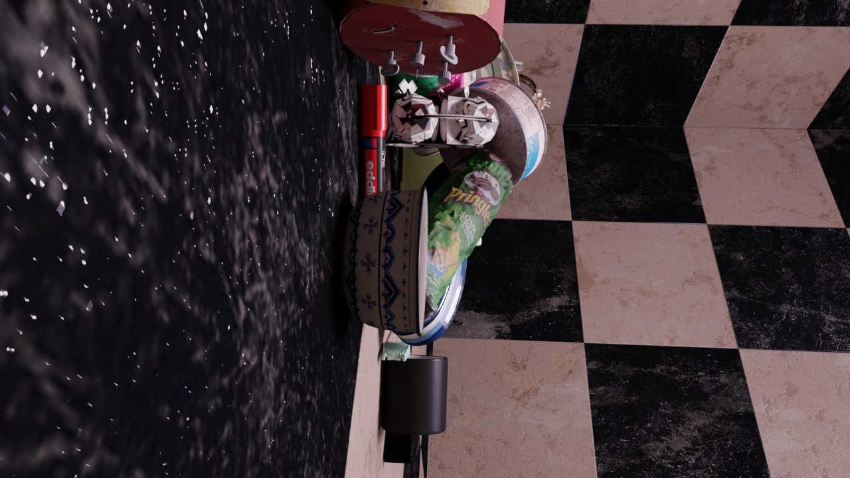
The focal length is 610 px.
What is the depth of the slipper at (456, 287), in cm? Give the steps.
Opposite edges: (442, 162), (412, 345)
True size across the line of sight ≈ 22.9 cm
Apparent size = √((442 − 412)² + (345 − 162)²) = 185 px
Depth = focal length × true size / apparent size = 610 × 22.9 / 185 = 75.5 cm
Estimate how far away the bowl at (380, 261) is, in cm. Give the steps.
Opposite edges: (388, 190), (383, 329)
True size across the line of sight ≈ 10.7 cm
Apparent size = √((388 − 383)² + (329 − 190)²) = 139 px
Depth = focal length × true size / apparent size = 610 × 10.7 / 139 = 47.0 cm
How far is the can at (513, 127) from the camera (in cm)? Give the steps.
Opposite edges: (494, 76), (452, 167)
True size across the line of sight ≈ 11.8 cm
Apparent size = √((494 − 452)² + (167 − 76)²) = 100 px
Depth = focal length × true size / apparent size = 610 × 11.8 / 100 = 72.0 cm
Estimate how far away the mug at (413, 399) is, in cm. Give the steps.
Opposite edges: (413, 354), (413, 435)
True size across the line of sight ≈ 10.0 cm
Apparent size = 435 − 354 = 81 px
Depth = focal length × true size / apparent size = 610 × 10.0 / 81 = 75.3 cm
